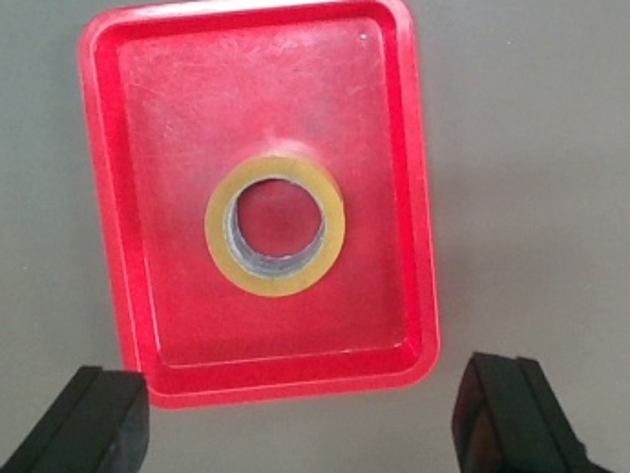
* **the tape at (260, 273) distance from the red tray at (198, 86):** 0.162 m
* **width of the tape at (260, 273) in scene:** 0.113 m
